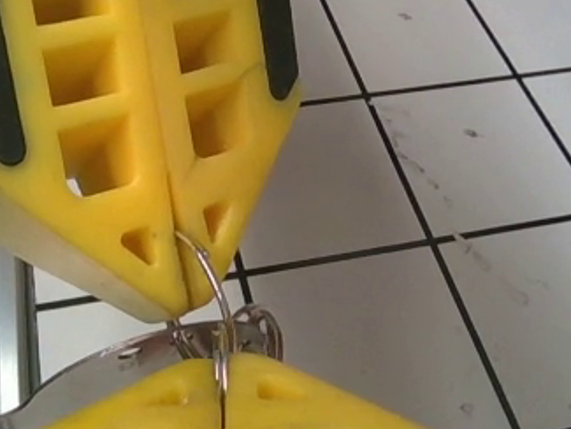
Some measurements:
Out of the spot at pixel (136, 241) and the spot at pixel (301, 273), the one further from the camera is the spot at pixel (301, 273).
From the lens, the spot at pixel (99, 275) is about 10 centimeters away.
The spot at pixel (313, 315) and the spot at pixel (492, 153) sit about 15 centimeters from each other.
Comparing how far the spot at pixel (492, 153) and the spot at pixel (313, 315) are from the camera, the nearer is the spot at pixel (313, 315).
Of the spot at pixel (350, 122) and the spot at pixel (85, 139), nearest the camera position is the spot at pixel (85, 139).
